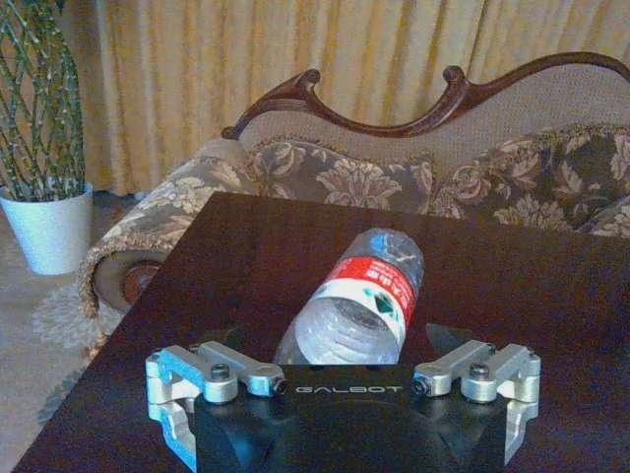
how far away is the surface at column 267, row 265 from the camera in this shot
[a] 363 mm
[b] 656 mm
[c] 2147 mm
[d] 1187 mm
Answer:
a
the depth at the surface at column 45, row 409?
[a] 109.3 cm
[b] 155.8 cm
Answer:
a
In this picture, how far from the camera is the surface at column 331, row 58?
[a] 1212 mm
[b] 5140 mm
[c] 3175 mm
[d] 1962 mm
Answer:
d
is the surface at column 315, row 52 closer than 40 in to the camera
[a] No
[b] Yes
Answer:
a
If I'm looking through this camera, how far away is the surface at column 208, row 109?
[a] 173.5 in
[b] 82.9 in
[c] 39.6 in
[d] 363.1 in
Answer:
b
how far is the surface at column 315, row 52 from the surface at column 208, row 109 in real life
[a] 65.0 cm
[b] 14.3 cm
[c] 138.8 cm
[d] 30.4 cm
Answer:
a
